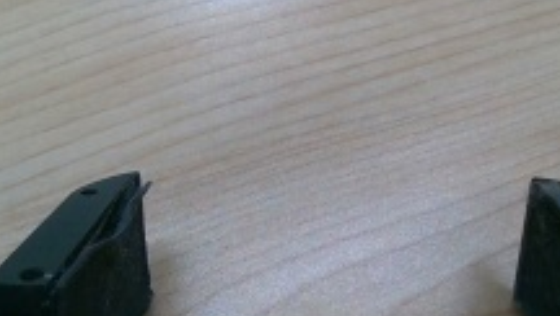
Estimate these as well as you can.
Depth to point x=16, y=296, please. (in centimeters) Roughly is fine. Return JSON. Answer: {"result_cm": 6}
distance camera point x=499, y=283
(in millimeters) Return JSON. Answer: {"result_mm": 108}
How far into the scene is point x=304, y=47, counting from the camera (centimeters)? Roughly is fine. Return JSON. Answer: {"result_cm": 14}
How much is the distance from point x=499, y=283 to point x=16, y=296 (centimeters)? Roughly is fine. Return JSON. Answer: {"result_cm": 9}
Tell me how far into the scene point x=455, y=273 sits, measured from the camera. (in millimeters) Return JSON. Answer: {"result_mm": 109}
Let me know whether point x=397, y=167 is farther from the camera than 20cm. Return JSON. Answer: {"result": false}
